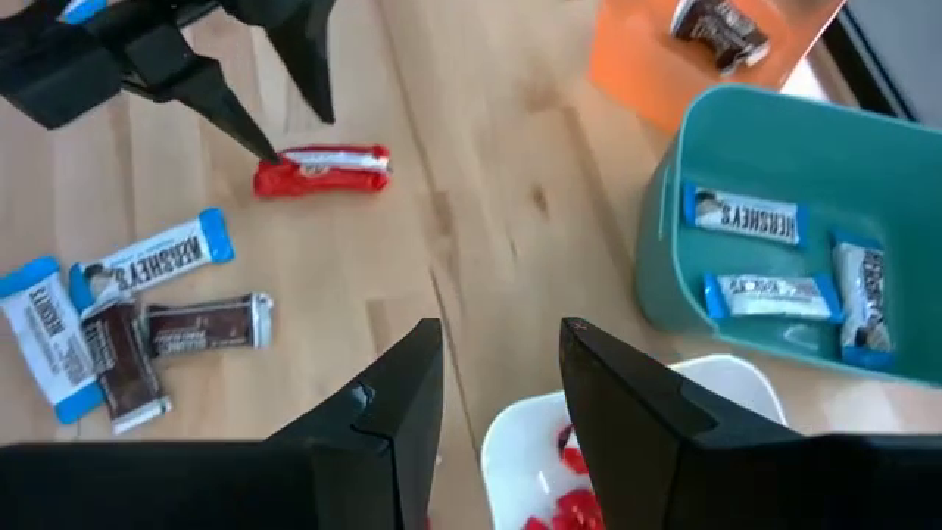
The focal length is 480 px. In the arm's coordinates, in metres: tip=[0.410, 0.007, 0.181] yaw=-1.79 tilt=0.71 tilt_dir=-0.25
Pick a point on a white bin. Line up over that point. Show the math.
White bin: pixel (515, 429)
Where the gripper would land: (477, 401)
Error right in the picture ≈ 0.022 m
Error up in the picture ≈ -0.016 m
Picture right, in the arm's axes = (cos(yaw), sin(yaw)) = (cos(-1.79), sin(-1.79)) = (-0.217, -0.976)
Picture up, in the arm's axes = (-sin(yaw), cos(yaw)) = (0.976, -0.217)
Move = error right × picture right + error up × picture up = 0.022 × (-0.217, -0.976) + (-0.016) × (0.976, -0.217) = (-0.020, -0.018) m
Goal = tip + move = (0.410, 0.007) + (-0.020, -0.018) = (0.390, -0.011) m
Length of the move = √((-0.020)² + (-0.018)²) = 0.027 m
Lined up already (within 0.02 m)? 0.027 ≥ 0.02, so no
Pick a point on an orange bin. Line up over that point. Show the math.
Orange bin: pixel (633, 66)
Where the gripper would land: (477, 401)
Error right in the picture ≈ 0.105 m
Error up in the picture ≈ 0.215 m
Picture right, in the arm's axes = (cos(yaw), sin(yaw)) = (cos(-1.79), sin(-1.79)) = (-0.217, -0.976)
Picture up, in the arm's axes = (-sin(yaw), cos(yaw)) = (0.976, -0.217)
Move = error right × picture right + error up × picture up = 0.105 × (-0.217, -0.976) + 0.215 × (0.976, -0.217) = (0.187, -0.149) m
Goal = tip + move = (0.410, 0.007) + (0.187, -0.149) = (0.597, -0.142) m
Length of the move = √(0.187² + (-0.149)²) = 0.239 m
Lined up already (within 0.02 m)? 0.239 ≥ 0.02, so no
